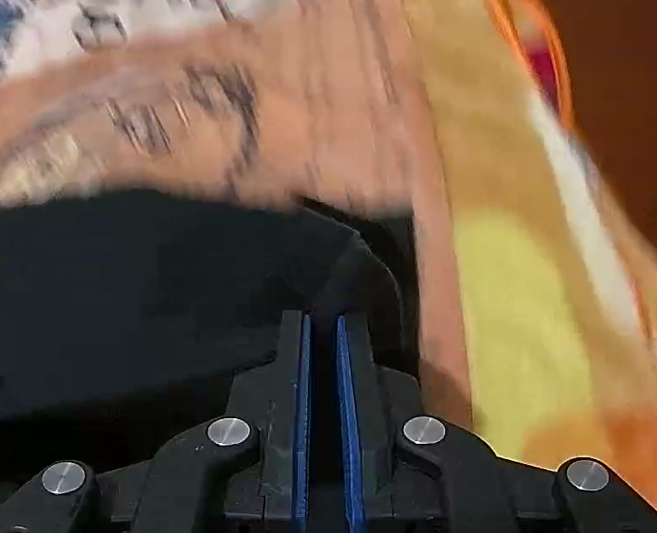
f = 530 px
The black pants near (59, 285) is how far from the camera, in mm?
243
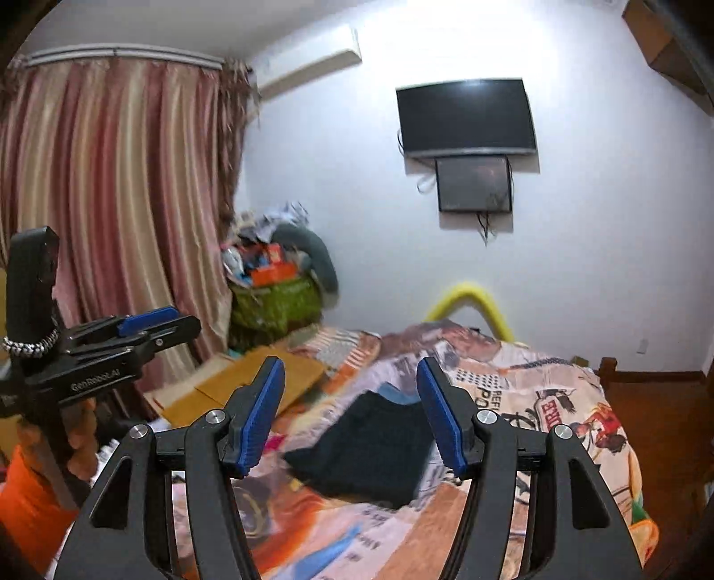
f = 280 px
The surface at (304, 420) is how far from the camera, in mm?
637
